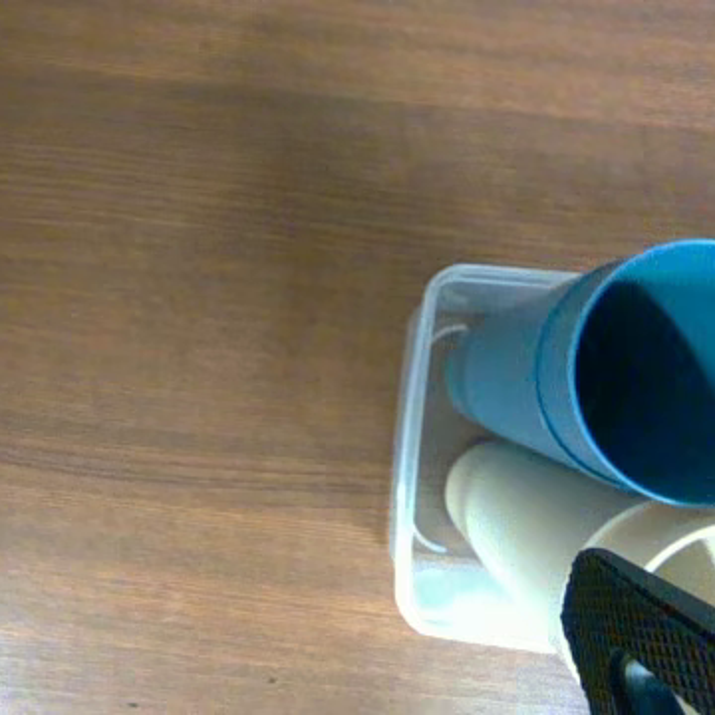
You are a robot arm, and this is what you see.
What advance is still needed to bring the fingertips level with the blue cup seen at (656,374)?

Around 19.2 centimeters.

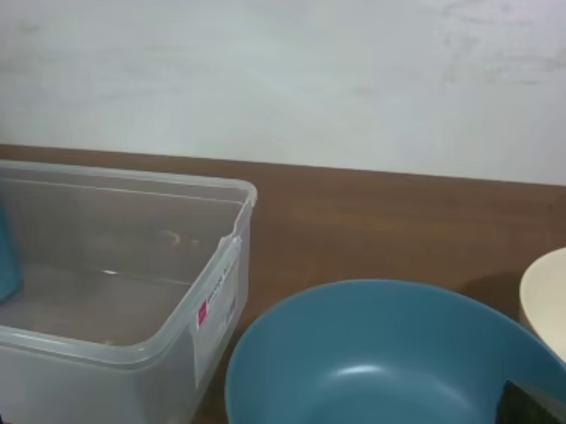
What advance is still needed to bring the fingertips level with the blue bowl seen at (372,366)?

Around 17.8 centimeters.

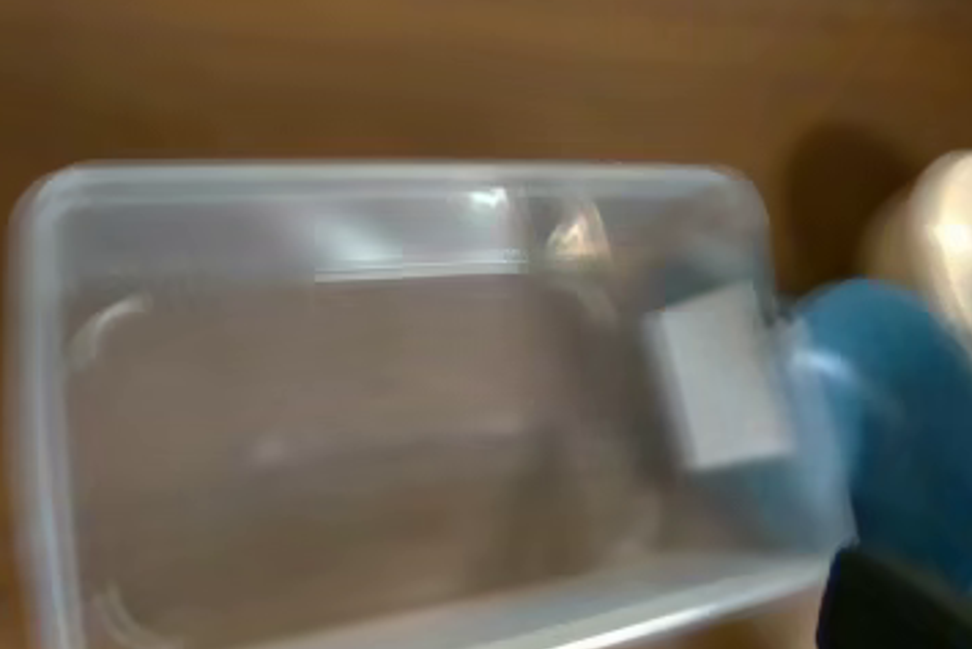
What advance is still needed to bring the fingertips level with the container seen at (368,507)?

Around 24.4 centimeters.

